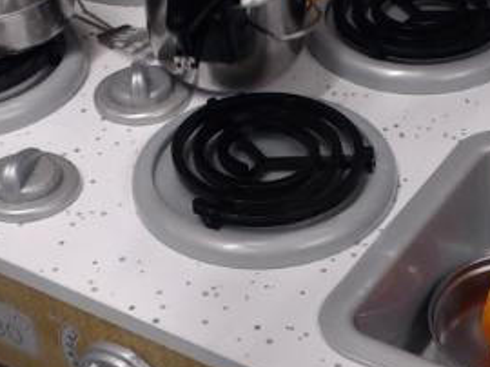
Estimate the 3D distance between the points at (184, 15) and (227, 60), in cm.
3.8
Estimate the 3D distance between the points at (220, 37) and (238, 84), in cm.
3.9
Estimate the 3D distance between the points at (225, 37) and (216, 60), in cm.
3.0
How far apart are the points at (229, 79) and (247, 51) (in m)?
0.022
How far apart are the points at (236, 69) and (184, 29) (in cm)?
5.0
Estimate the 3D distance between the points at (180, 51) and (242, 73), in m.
0.062
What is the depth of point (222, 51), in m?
0.546
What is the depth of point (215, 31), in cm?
53.4
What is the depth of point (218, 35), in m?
0.536
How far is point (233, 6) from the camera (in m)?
0.520
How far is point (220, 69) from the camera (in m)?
0.571
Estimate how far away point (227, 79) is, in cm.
57.7
